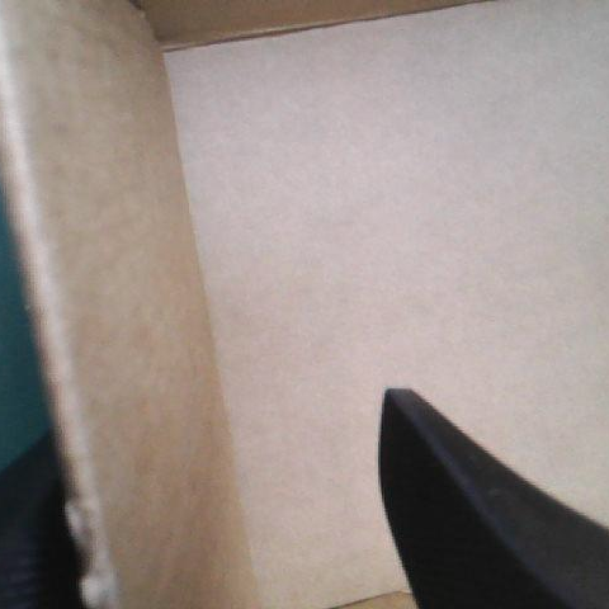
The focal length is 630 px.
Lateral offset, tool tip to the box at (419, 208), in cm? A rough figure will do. 5 cm to the right
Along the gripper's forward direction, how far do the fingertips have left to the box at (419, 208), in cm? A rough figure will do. 8 cm
